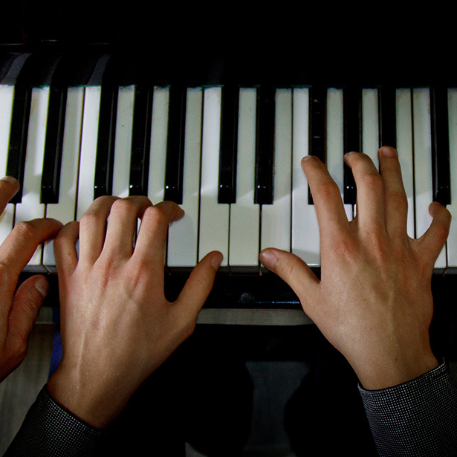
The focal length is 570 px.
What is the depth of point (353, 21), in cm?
41.5
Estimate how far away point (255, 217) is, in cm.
41.7
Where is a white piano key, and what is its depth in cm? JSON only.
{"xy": [35, 171], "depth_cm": 43.2}
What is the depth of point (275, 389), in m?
0.531
